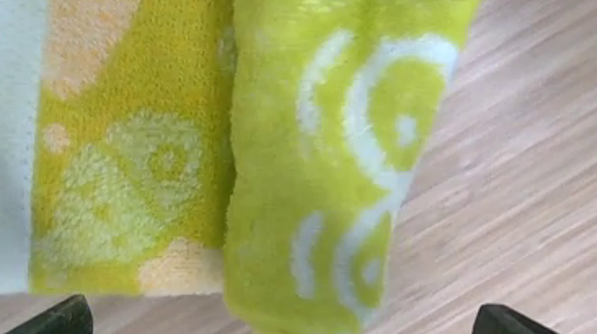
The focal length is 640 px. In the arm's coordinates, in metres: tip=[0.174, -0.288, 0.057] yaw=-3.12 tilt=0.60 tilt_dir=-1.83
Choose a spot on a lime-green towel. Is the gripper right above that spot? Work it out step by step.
Lime-green towel: at (346, 52)
Where the gripper would land: (279, 297)
Offset right in the image: about 0.015 m
Offset up in the image: about 0.059 m
Image right, in the arm's axes = (cos(yaw), sin(yaw)) = (cos(-3.12), sin(-3.12)) = (-1.000, -0.022)
Image up, in the arm's axes = (-sin(yaw), cos(yaw)) = (0.022, -1.000)
Move = offset right * image right + offset up * image up = 0.015 * (-1.000, -0.022) + 0.059 * (0.022, -1.000) = (-0.014, -0.059) m
Goal = tip + move = (0.174, -0.288) + (-0.014, -0.059) = (0.160, -0.347) m
Length of the move = sqrt((-0.014)^2 + (-0.059)^2) = 0.061 m
Lined up (within 0.02 m)? 0.061 >= 0.02, so no
